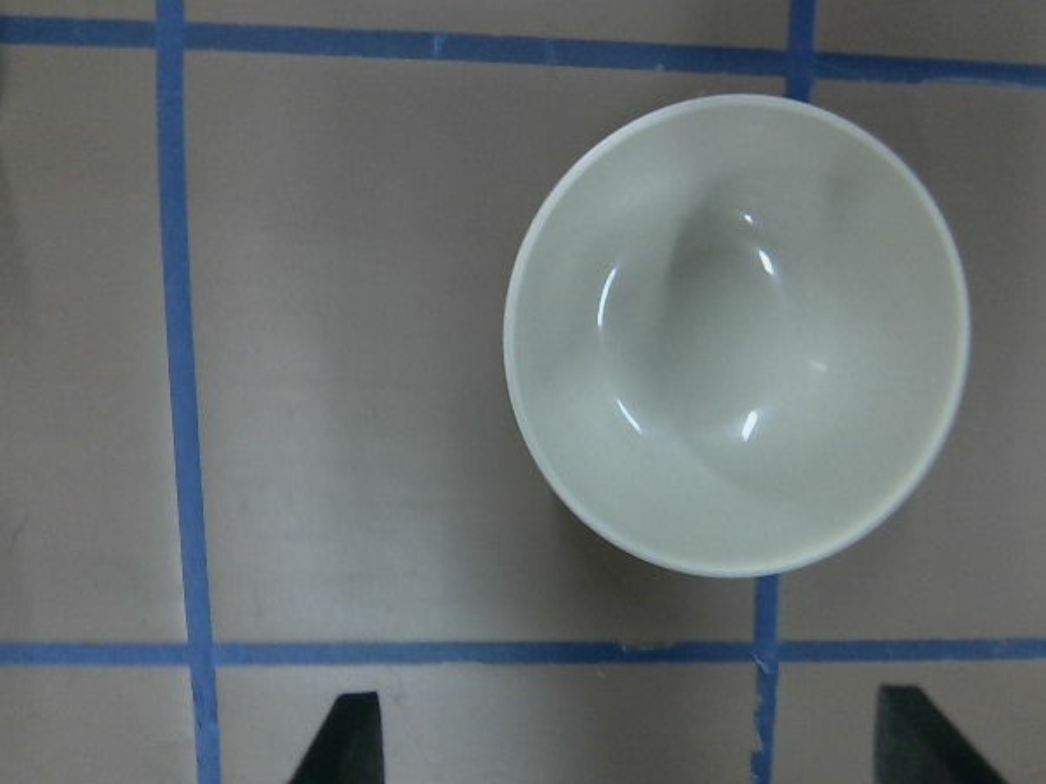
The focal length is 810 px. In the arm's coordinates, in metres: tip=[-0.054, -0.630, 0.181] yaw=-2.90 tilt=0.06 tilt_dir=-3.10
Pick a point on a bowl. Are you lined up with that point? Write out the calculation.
Bowl: at (735, 334)
Where the gripper would land: (568, 502)
Offset right in the image ≈ 0.069 m
Offset up in the image ≈ 0.068 m
Image right, in the arm's axes = (cos(yaw), sin(yaw)) = (cos(-2.90), sin(-2.90)) = (-0.971, -0.239)
Image up, in the arm's axes = (-sin(yaw), cos(yaw)) = (0.239, -0.971)
Move = offset right · image right + offset up · image up = 0.069 · (-0.971, -0.239) + 0.068 · (0.239, -0.971) = (-0.051, -0.083) m
New position = tip + move = (-0.054, -0.630) + (-0.051, -0.083) = (-0.105, -0.713) m
Distance to move = √((-0.051)² + (-0.083)²) = 0.097 m
Lined up (within 0.02 m)? 0.097 ≥ 0.02, so no
